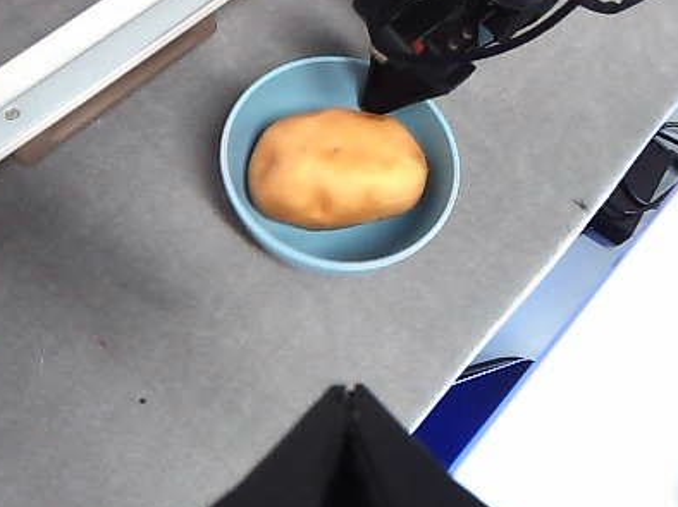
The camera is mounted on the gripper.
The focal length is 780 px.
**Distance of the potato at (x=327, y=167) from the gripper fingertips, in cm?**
27.6

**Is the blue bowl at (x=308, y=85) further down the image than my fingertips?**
no

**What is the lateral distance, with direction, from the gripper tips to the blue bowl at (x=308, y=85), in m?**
0.022 to the left

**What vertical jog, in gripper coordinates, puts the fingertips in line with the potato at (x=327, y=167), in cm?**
2.5 down

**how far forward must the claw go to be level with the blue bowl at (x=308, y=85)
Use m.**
0.322

